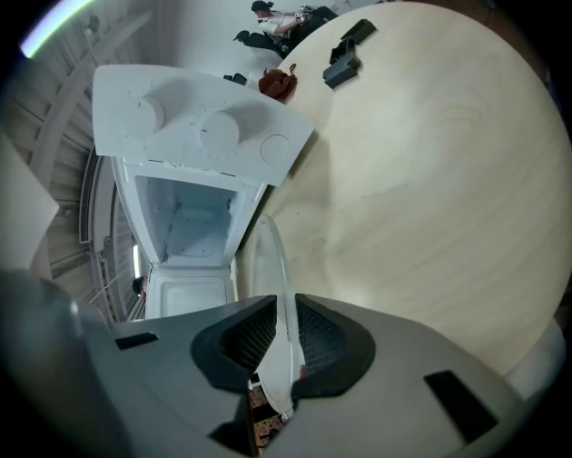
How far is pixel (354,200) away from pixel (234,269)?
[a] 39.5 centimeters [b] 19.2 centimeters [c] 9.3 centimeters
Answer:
[a] 39.5 centimeters
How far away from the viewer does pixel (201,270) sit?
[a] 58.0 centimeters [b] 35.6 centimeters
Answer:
[b] 35.6 centimeters
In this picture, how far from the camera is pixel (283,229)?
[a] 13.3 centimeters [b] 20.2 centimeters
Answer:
[b] 20.2 centimeters
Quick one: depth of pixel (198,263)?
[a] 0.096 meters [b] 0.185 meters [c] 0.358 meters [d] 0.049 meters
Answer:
[c] 0.358 meters
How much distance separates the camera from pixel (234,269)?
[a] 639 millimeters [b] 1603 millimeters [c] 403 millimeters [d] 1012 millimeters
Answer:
[c] 403 millimeters
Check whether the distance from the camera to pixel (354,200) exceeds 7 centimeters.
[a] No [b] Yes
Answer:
[b] Yes
